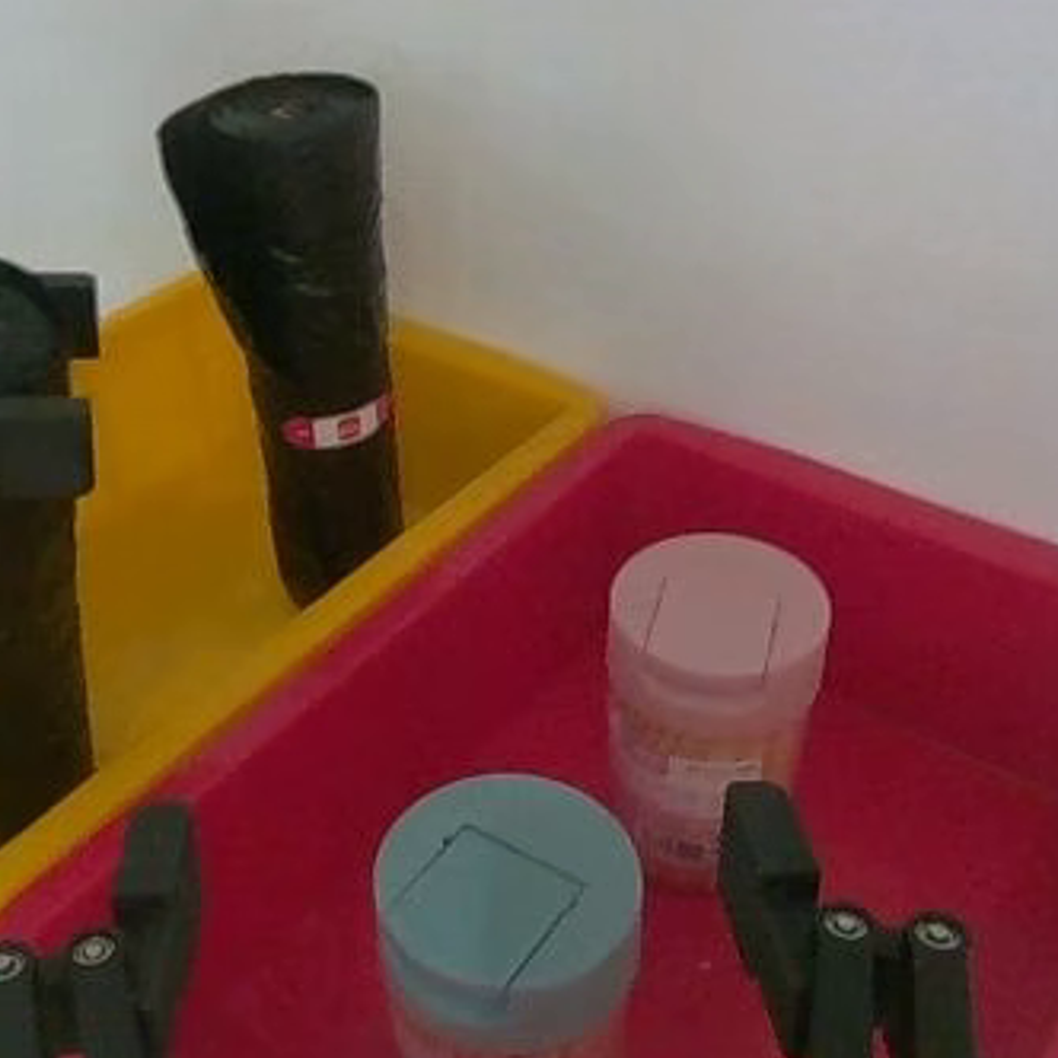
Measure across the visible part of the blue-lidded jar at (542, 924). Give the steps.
True span: about 4.5 cm
Edges: (382, 932), (643, 920)
Span in the image = sqrt((643 - 382)^2 + (932 - 920)^2) = 261 px
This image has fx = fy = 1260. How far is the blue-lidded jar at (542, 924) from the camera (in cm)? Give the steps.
Depth = focal length * true span / span in the image = 1260 * 4.5 / 261 = 21.7 cm
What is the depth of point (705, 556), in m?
0.291
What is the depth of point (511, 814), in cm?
23.4
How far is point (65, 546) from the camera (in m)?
0.278
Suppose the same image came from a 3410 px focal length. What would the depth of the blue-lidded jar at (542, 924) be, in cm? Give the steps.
Depth = focal length * true span / span in the image = 3410 * 4.5 / 261 = 58.8 cm
